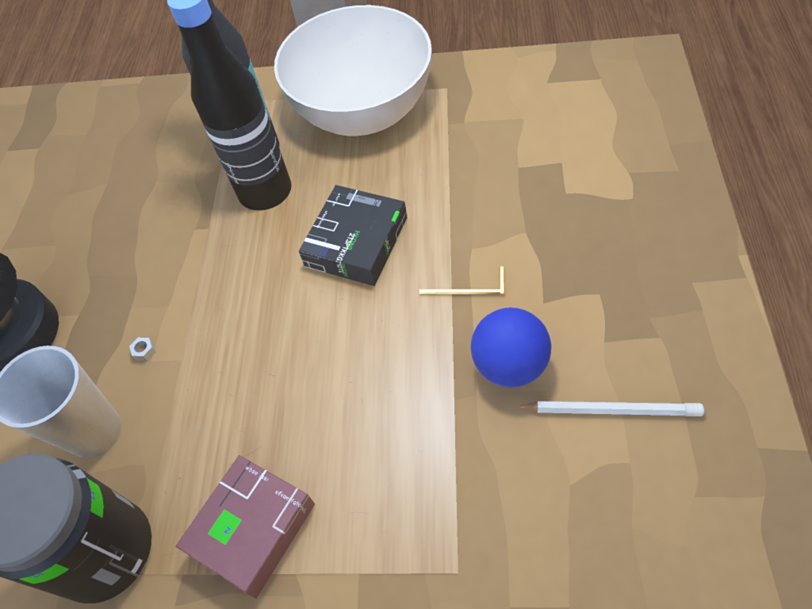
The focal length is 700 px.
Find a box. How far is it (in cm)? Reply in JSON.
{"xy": [354, 235], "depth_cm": 67.3}
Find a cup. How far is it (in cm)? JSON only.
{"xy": [45, 391], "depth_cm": 58.8}
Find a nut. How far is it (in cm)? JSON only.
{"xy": [139, 346], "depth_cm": 66.0}
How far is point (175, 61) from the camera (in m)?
2.257
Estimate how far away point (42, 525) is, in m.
0.449
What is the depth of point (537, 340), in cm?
55.9
